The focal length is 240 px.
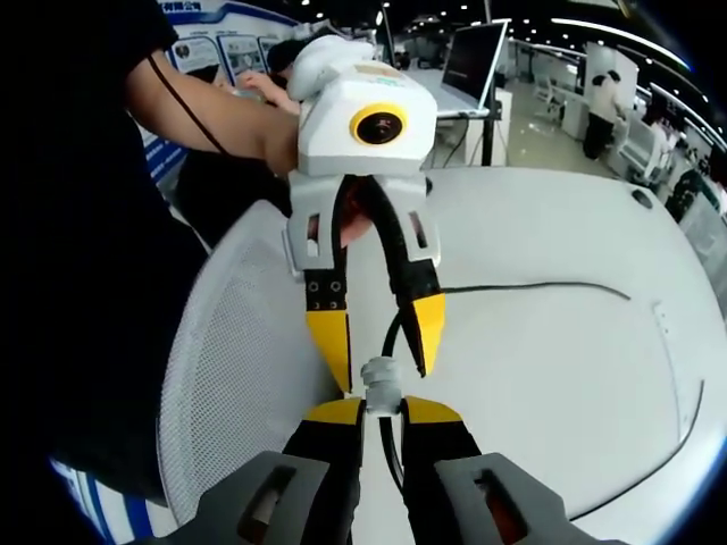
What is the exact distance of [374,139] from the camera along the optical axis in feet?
0.333

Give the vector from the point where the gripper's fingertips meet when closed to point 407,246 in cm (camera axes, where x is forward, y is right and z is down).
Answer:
(1.2, 1.5, -8.3)

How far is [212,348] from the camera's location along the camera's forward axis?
7.87 inches

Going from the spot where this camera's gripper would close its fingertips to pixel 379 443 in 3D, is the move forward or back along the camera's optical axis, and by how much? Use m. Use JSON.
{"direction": "forward", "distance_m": 0.098}

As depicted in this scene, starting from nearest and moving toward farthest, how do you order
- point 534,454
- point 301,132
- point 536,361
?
point 301,132
point 534,454
point 536,361

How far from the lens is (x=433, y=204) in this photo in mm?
436

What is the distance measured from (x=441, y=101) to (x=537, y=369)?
579 millimetres

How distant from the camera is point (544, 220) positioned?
0.375 m

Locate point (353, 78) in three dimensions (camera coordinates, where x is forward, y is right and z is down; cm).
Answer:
(7.5, -0.9, -8.7)

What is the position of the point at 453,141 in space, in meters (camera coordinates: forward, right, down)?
(2.083, 0.823, -1.468)

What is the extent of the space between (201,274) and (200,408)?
0.138 m

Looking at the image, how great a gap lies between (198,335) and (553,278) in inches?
18.79

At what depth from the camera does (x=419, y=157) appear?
0.123 m

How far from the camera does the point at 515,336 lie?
267mm

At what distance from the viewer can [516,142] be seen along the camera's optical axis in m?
2.146

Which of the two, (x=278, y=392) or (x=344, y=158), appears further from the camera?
(x=278, y=392)

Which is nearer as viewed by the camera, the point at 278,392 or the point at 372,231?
the point at 278,392

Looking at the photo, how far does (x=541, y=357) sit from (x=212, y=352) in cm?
38.2

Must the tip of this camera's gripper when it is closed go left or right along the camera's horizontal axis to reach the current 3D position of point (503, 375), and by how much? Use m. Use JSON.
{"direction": "right", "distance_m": 0.151}

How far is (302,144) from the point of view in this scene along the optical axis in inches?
4.08

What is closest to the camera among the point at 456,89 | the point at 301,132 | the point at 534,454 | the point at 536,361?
the point at 301,132

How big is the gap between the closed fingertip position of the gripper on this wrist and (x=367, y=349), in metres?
0.170

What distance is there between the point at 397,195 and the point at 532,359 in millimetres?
260

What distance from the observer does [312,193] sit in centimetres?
13.1

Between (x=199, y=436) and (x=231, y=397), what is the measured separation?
0.195ft

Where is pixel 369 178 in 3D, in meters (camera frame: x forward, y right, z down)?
(0.142, -0.003, -0.066)

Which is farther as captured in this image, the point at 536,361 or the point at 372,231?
the point at 372,231
